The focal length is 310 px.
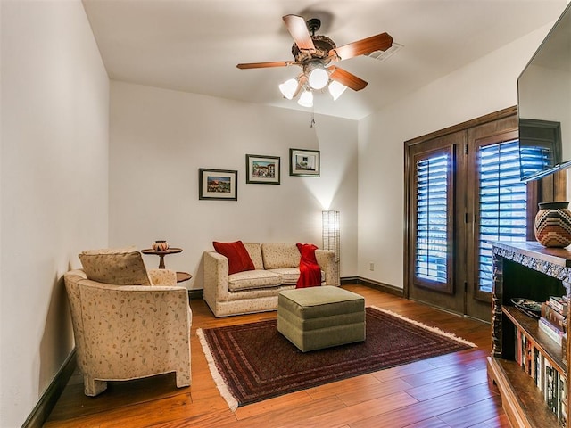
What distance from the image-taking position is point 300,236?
191 inches

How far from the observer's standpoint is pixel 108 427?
5.35 feet

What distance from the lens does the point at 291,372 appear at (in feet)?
7.24

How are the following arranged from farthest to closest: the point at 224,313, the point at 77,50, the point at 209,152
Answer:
the point at 209,152
the point at 224,313
the point at 77,50

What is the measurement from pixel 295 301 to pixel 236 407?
3.18ft

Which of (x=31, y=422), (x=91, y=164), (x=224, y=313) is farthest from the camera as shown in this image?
(x=224, y=313)

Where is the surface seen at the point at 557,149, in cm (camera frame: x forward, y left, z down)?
(170, -146, -35)

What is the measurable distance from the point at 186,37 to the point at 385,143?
3.07m

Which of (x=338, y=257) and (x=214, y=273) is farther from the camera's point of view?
(x=338, y=257)

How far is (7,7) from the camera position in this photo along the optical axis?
1323 millimetres

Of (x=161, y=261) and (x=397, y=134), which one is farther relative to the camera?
(x=397, y=134)

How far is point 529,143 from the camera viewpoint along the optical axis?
6.78ft

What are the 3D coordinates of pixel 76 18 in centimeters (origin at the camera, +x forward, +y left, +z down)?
(231, 154, -144)

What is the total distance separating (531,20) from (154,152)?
13.4 feet

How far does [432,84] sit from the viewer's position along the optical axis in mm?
3873

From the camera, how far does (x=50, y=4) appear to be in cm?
182

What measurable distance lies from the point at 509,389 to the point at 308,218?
3.42m

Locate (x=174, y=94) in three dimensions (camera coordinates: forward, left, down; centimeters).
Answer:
(413, 146, -156)

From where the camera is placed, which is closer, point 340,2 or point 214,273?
point 340,2

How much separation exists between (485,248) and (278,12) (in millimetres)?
2970

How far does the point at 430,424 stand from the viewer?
165 cm

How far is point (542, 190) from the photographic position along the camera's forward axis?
2.69 meters

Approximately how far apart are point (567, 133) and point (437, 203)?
227cm
